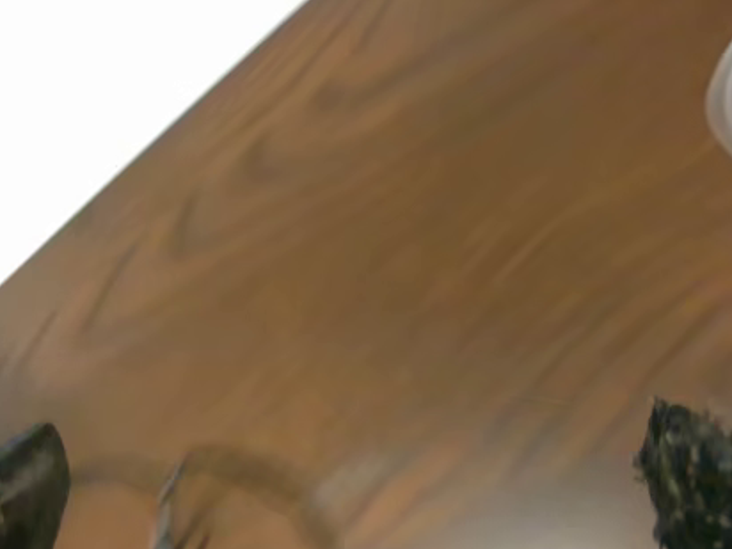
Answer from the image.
- please estimate depth for the surface at (654, 278)
Answer in centimeters.
- roughly 31.2 centimeters
- How far does the camera sit from the surface at (437, 103) (centimeters)?
- roughly 36.5 centimeters
- is the surface at (397, 48) more distant from the lens than the surface at (75, 228)
- no
- Camera distance of the surface at (281, 226) (centimeters)?
- roughly 41.5 centimeters
- How far off is the surface at (654, 278) from the surface at (75, 228) (centimeters)?
- roughly 46.7 centimeters
- Find the depth of the surface at (375, 292). Answer in centimeters.
- roughly 38.2 centimeters
- camera to the surface at (295, 135) distance pls
Answer in centimeters.
- roughly 41.1 centimeters
